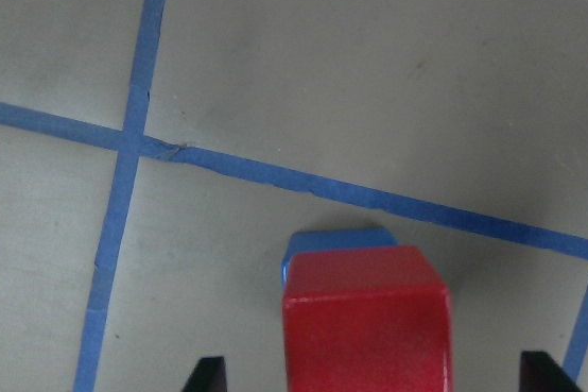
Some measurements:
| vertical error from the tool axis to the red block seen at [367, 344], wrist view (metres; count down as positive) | -0.014 |
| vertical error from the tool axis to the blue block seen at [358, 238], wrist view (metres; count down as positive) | -0.028 |
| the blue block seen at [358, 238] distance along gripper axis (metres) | 0.065 |
